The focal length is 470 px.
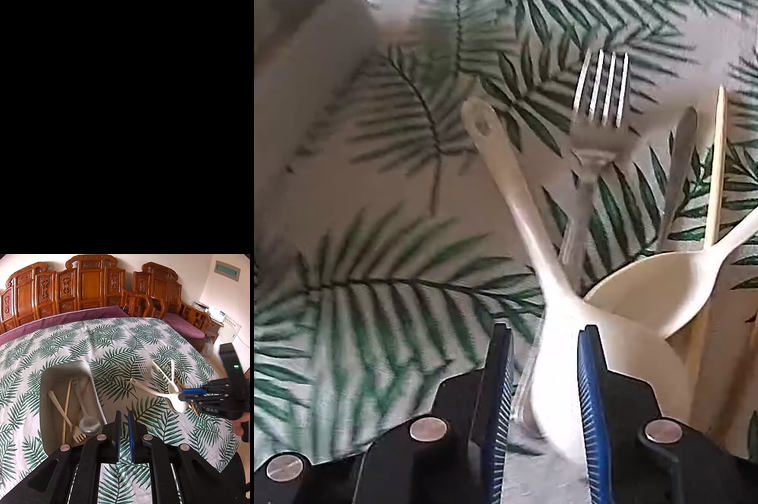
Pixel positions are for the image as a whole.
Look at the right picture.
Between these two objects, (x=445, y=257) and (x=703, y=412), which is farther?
(x=445, y=257)

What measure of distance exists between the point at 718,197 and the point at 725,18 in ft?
0.444

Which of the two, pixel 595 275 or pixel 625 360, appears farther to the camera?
pixel 595 275

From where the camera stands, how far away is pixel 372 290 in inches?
7.97

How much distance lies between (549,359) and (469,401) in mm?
76

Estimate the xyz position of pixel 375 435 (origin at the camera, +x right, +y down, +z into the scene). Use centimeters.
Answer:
(-5.4, 7.5, 17.6)

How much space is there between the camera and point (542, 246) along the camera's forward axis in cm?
19.3

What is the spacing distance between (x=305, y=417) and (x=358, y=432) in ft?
0.089

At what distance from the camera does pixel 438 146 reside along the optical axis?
0.228 meters

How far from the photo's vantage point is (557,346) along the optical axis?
162 mm

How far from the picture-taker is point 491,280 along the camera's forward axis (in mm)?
196

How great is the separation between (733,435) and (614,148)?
5.37 inches

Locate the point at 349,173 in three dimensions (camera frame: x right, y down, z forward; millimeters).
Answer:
(-82, -40, 231)

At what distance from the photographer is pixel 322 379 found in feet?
0.620

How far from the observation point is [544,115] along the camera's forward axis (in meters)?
0.227

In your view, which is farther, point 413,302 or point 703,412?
point 413,302

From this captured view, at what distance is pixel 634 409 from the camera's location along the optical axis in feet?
0.282
